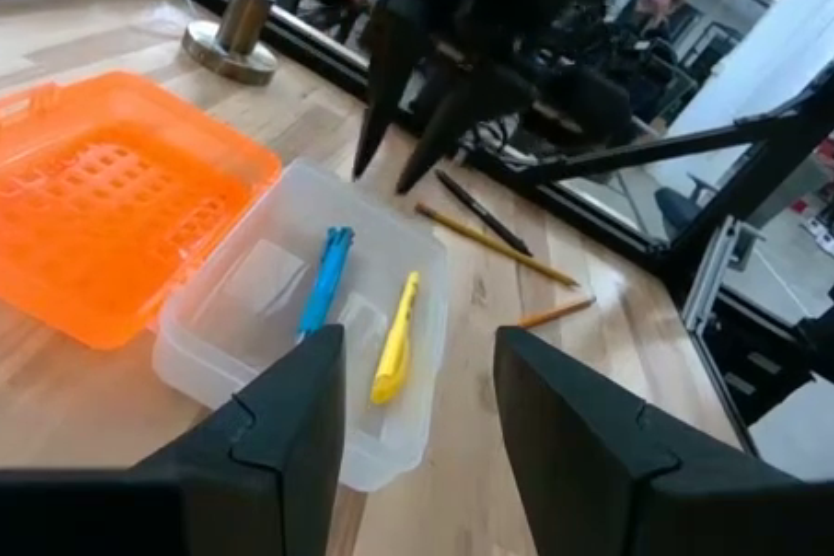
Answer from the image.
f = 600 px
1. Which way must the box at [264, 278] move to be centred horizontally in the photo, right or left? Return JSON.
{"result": "right"}
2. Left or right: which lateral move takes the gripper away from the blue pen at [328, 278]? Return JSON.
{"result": "right"}
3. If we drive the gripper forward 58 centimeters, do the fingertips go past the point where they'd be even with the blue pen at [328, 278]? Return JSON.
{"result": true}
